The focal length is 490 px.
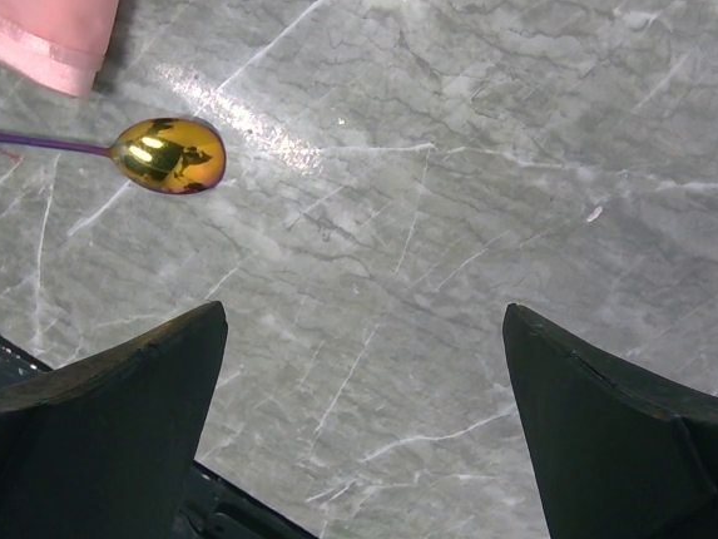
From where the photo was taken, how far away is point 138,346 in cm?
10.8

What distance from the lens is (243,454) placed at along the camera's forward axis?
0.33 meters

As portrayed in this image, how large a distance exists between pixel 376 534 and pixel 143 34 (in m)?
0.33

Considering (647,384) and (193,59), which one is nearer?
(647,384)

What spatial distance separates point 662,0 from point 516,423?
216 mm

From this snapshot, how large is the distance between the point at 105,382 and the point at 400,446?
23.8cm

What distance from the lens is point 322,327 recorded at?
28.3 cm

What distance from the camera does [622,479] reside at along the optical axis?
0.250ft

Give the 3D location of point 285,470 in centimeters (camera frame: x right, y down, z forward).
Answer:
(-4.8, 13.2, 32.9)

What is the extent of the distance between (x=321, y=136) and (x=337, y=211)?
1.53 inches

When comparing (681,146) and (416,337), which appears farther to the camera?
(416,337)

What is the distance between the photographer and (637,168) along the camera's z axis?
0.705 feet

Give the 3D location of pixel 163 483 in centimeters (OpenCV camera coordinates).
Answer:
(-4.3, 4.7, 11.2)

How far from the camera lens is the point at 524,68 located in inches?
8.35

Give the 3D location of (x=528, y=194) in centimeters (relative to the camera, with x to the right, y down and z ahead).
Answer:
(8.1, -3.6, 23.1)

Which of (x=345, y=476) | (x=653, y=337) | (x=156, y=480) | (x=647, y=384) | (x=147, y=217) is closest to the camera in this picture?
(x=647, y=384)

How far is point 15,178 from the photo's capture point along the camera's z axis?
29.8 cm

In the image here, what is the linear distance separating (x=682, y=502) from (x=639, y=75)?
0.20m

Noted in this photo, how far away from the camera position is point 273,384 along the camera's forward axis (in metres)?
0.31

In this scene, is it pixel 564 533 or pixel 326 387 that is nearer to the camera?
pixel 564 533

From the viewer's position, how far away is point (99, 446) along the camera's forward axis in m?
0.09

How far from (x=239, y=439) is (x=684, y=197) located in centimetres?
29.1

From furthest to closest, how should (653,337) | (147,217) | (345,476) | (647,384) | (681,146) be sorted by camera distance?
(345,476)
(147,217)
(653,337)
(681,146)
(647,384)
